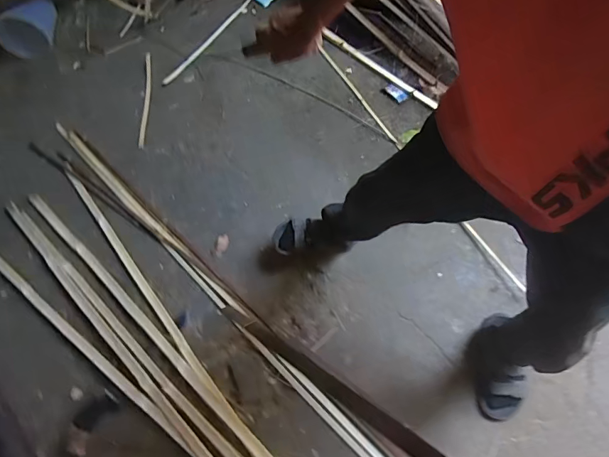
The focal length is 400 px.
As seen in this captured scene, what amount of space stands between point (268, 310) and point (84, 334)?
49.0 centimetres

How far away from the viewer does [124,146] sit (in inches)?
55.70

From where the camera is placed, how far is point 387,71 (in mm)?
1398

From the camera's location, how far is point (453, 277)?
3.566 ft

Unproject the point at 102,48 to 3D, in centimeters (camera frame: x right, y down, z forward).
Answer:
(-76.7, -68.6, 158.2)

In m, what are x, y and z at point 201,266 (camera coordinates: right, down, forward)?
(-0.293, 0.111, 1.170)

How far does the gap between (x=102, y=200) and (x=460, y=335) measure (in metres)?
1.120

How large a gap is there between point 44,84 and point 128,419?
128.1 cm

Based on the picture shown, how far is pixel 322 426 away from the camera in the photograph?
38.09 inches

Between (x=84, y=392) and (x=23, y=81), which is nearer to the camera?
(x=84, y=392)

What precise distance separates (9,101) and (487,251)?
172.5cm

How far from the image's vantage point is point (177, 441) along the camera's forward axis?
0.974 metres

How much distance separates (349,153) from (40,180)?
3.316 ft

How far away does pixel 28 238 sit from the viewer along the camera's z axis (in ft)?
4.045

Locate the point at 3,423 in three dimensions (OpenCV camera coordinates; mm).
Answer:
(-748, 487, 1035)

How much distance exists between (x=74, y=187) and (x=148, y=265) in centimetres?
37.5

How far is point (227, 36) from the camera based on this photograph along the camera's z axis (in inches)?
60.37

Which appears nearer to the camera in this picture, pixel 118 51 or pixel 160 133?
pixel 160 133

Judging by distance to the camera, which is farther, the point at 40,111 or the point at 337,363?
the point at 40,111

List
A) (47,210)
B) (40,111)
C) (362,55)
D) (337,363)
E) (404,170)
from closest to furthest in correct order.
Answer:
(404,170)
(337,363)
(47,210)
(362,55)
(40,111)

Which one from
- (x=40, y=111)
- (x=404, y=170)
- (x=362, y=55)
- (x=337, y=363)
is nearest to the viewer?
(x=404, y=170)

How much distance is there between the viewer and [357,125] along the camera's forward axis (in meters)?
1.319

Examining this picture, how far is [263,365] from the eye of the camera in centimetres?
105.1
